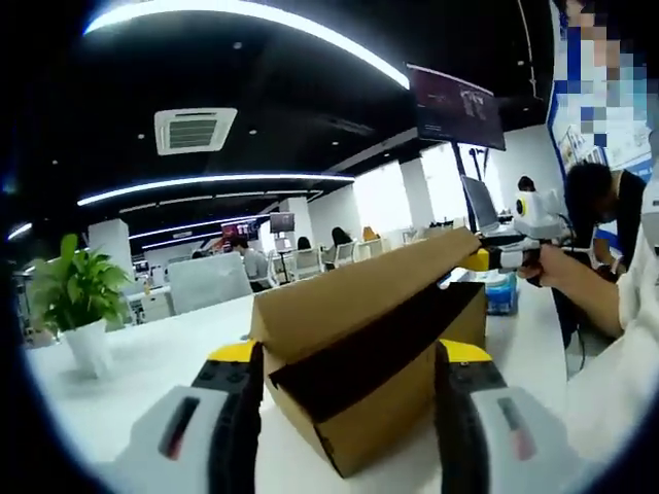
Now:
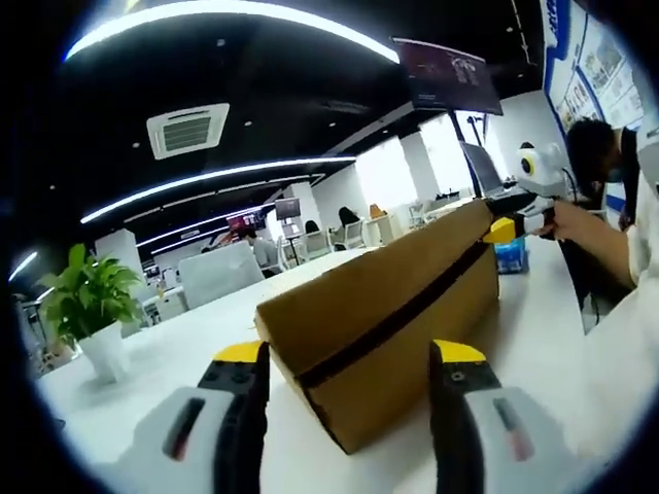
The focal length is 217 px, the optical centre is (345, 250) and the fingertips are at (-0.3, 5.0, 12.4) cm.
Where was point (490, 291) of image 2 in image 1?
[478, 328]
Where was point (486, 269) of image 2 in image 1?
[477, 307]
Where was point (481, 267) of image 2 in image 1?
[473, 305]
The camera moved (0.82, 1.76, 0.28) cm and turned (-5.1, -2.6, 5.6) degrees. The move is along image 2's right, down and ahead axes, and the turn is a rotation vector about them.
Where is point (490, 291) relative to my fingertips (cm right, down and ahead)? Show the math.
In image 1: (478, 328)
Lens distortion: too large to triangulate
Depth by eye ≈ 24.9 cm
Right of the camera ≈ 20.1 cm
Down from the camera ≈ 5.7 cm
Offset = (right, down, depth) - fingertips = (20.1, 5.7, 24.9) - (-0.3, 5.0, 12.4) = (20.4, 0.7, 12.5) cm
Between the fingers? no
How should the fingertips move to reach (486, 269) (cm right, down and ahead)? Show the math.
In image 1: (477, 307)
Lens distortion: too large to triangulate
Depth by eye ≈ 23.3 cm
Right of the camera ≈ 17.9 cm
Down from the camera ≈ 2.4 cm
Offset = (right, down, depth) - fingertips = (17.9, 2.4, 23.3) - (-0.3, 5.0, 12.4) = (18.2, -2.6, 10.9) cm
Between the fingers? no
